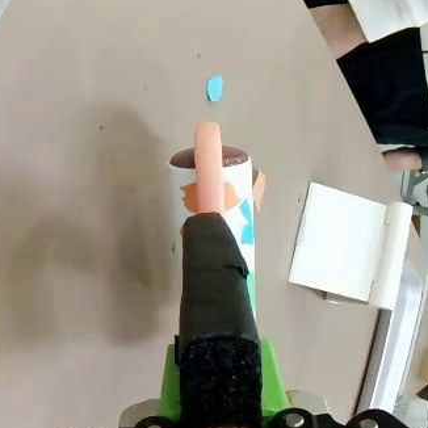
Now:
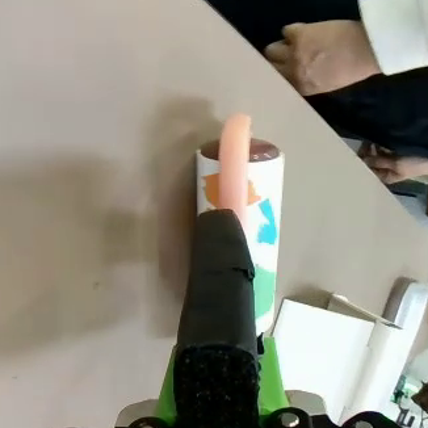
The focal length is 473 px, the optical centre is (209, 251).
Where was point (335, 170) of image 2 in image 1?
[339, 87]
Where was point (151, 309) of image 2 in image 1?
[228, 97]
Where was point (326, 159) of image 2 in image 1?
[332, 73]
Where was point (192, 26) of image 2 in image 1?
out of view
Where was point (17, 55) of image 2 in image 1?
out of view
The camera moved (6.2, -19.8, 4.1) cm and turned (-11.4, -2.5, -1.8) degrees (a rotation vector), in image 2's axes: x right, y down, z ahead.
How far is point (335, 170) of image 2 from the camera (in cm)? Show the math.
Match in image 1: (339, 87)
Lens distortion: too large to triangulate
Estimated depth ≈ 39.7 cm
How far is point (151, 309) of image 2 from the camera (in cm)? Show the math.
Match in image 1: (228, 97)
Lens distortion: too large to triangulate
Estimated depth ≈ 24.9 cm
